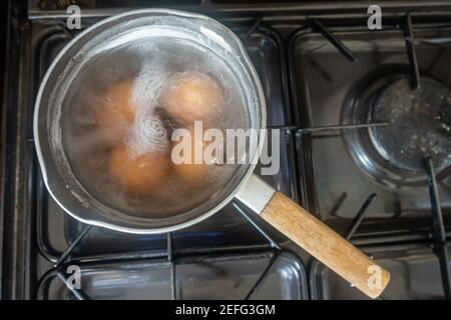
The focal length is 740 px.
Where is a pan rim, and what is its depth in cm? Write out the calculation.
Location: (213, 207)
Edge pixels: (41, 169), (260, 81)
Span in pixels = √((260 - 41)² + (169 - 81)²) = 236 px
Real span ≈ 18.3 cm
Distance from the camera = focal length · real span / span in pixels = 740 · 18.3 / 236 = 57.4 cm
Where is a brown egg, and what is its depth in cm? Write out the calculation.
Location: (191, 98)
Edge pixels: (162, 103), (221, 92)
Span in pixels = √((221 - 162)² + (103 - 92)²) = 60 px
Real span ≈ 5.0 cm
Distance from the camera = focal length · real span / span in pixels = 740 · 5.0 / 60 = 61.7 cm
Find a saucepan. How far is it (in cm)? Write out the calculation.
Location: (184, 51)
Edge pixels: (55, 60), (386, 285)
Span in pixels = √((386 - 55)² + (285 - 60)²) = 400 px
Real span ≈ 31.9 cm
Distance from the camera = focal length · real span / span in pixels = 740 · 31.9 / 400 = 59.0 cm
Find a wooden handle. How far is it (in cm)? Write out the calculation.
Location: (325, 245)
Edge pixels: (268, 203), (384, 288)
Span in pixels = √((384 - 268)² + (288 - 203)²) = 144 px
Real span ≈ 11.1 cm
Distance from the camera = focal length · real span / span in pixels = 740 · 11.1 / 144 = 57.0 cm
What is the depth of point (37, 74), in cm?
63.1
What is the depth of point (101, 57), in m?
0.61
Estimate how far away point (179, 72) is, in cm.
61.3
